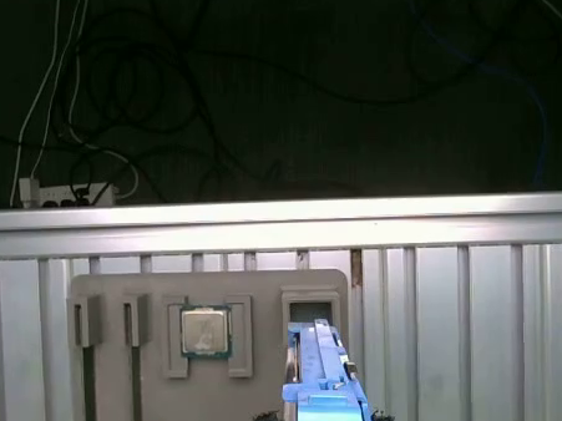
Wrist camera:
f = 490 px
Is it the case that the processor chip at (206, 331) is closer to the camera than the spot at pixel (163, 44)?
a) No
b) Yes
b
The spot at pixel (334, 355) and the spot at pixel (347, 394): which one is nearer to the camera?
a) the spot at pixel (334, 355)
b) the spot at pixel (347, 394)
b
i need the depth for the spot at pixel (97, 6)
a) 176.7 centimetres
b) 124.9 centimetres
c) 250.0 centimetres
b
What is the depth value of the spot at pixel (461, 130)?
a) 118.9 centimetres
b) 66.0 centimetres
a
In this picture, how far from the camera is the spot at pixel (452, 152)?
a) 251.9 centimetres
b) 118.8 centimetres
b
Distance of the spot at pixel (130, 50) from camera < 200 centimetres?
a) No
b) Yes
b
